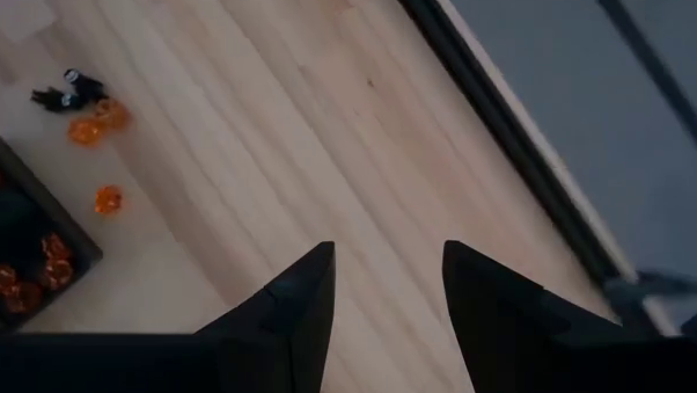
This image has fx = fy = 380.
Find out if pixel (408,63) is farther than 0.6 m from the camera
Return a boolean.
false
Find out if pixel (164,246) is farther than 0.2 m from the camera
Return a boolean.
true
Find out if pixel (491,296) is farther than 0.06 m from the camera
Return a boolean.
true
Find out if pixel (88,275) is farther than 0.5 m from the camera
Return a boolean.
false
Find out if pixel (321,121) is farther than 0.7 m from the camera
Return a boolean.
false
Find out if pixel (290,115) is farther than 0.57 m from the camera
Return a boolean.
false
